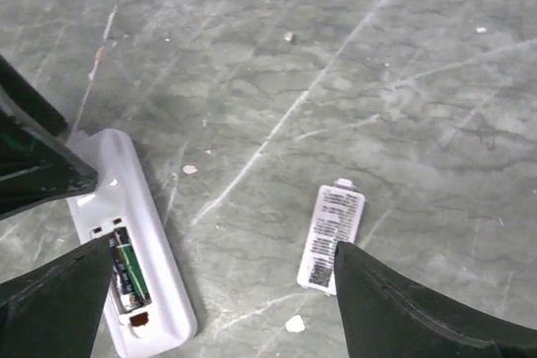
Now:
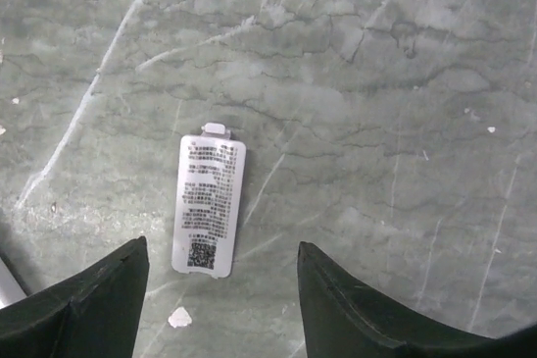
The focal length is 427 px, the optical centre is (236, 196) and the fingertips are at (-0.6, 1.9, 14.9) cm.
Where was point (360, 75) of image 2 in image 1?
[452, 158]
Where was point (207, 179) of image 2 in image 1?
[333, 218]
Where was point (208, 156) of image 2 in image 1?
[336, 201]
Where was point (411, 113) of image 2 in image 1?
[489, 189]
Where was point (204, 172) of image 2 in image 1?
[332, 212]
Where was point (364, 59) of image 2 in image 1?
[455, 148]
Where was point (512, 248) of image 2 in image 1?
out of view
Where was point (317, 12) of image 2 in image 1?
[424, 115]
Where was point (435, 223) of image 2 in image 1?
[508, 275]
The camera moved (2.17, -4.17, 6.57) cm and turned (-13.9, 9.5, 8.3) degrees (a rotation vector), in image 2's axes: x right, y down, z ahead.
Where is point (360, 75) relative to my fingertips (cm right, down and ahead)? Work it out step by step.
Same point in image 1: (452, 158)
Lens distortion: small
Without the rotation = (452, 158) rotated by (13.9, -9.5, -8.3) degrees = (364, 29)
Disparity in y = 29 - 75 = -46 px
Pixels from centre = 29 - 196 = -167 px
Depth = (focal length · move down - pixels from centre · move ahead) / disparity = (427 · (-4.17) - (-167) · 6.57) / (-46) = (-1780.59 - (-1097.19)) / (-46) = -683.4 / (-46) = 14.9 cm
Right of the camera = (x - centre x) · depth / focal length = (360 - 236) · 14.9 / 427 = 4.3 cm
Down from the camera = (y - centre y) · depth / focal length = (75 - 196) · 14.9 / 427 = -4.2 cm
From the fingertips = (right, down, depth) - fingertips = (4.3, -4.2, 14.9) - (-0.6, 1.9, 14.9) = (4.9, -6.1, 0.0) cm
Is that point where the fingertips would close? no
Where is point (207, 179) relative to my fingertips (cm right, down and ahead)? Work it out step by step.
Same point in image 1: (333, 218)
Lens distortion: small
Without the rotation = (333, 218) rotated by (13.9, -9.5, -8.3) degrees = (256, 105)
Disparity in y = 105 - 179 = -74 px
Pixels from centre = 105 - 196 = -91 px
Depth = (focal length · move down - pixels from centre · move ahead) / disparity = (427 · (-4.17) - (-91) · 6.57) / (-74) = (-1780.59 - (-597.87)) / (-74) = -1182.72 / (-74) = 16.0 cm
Right of the camera = (x - centre x) · depth / focal length = (207 - 236) · 16.0 / 427 = -1.1 cm
Down from the camera = (y - centre y) · depth / focal length = (179 - 196) · 16.0 / 427 = -0.6 cm
From the fingertips = (right, down, depth) - fingertips = (-1.1, -0.6, 16.0) - (-0.6, 1.9, 14.9) = (-0.5, -2.5, 1.1) cm
Is that point where the fingertips would close? no
